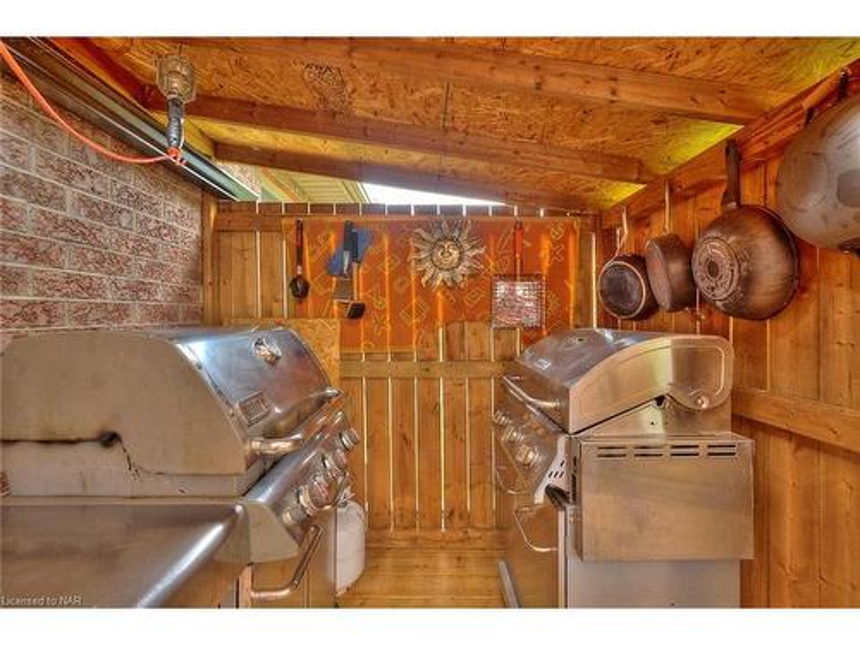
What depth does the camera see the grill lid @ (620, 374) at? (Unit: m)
approximately 1.310 meters
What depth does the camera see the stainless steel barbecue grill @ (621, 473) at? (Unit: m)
approximately 1.227 meters
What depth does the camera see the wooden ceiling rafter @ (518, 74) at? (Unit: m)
approximately 1.277 meters
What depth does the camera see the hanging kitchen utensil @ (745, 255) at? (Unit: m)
approximately 1.193 meters
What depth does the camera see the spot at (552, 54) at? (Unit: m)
approximately 1.269 meters
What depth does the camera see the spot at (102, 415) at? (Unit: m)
approximately 1.013 meters
